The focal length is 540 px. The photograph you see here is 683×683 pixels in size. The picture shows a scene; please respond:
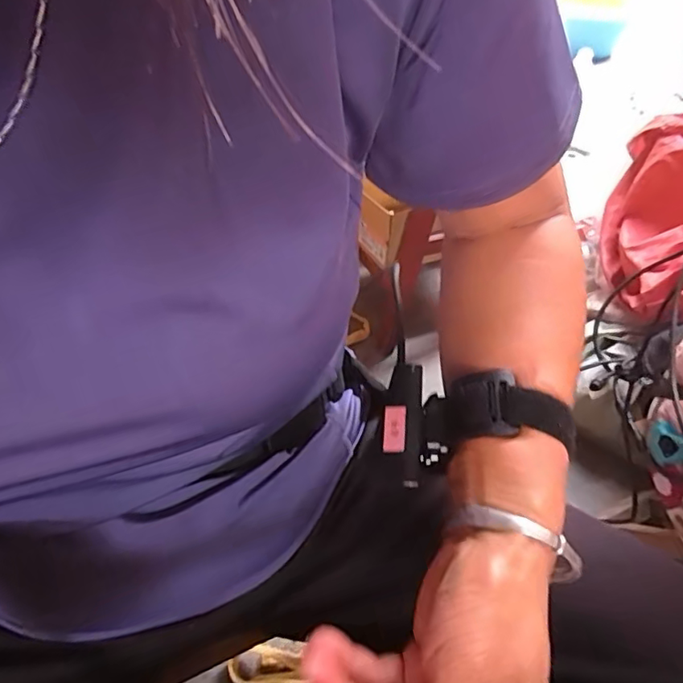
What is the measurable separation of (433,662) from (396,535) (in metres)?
0.162

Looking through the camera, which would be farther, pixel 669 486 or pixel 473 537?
pixel 669 486

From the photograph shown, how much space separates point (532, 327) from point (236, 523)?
197 mm

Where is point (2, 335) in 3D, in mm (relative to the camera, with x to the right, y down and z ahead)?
(-119, -2, 188)

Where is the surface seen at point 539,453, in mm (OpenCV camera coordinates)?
(94, 53, 259)

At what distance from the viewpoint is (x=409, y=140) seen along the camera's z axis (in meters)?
0.244

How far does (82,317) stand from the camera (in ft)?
0.624

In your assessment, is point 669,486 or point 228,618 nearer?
point 228,618

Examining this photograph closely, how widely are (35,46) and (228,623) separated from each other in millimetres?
334

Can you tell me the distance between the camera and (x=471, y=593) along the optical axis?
212mm

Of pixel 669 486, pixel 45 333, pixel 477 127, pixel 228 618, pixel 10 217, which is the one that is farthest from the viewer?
pixel 669 486

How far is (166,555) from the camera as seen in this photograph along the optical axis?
298mm

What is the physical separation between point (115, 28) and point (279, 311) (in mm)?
105

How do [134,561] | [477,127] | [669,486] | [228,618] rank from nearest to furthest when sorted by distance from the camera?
[477,127], [134,561], [228,618], [669,486]

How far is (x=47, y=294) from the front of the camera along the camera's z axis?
0.184 meters

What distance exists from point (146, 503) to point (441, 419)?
166mm

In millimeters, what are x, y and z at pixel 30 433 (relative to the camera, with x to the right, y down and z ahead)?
(-116, 34, 200)

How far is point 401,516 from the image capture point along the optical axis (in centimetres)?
36.8

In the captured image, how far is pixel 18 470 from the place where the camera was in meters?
0.209

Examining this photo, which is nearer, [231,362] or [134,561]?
[231,362]

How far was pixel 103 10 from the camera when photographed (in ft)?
0.470

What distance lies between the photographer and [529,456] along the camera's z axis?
257 mm

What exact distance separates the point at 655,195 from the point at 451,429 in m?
1.018
